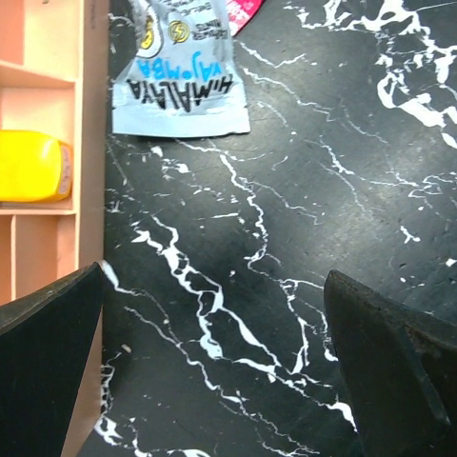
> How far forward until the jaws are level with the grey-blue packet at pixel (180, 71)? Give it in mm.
Approx. 147 millimetres
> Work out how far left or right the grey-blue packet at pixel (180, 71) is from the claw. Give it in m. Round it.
Left: 0.02 metres
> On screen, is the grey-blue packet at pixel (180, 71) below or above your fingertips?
Above
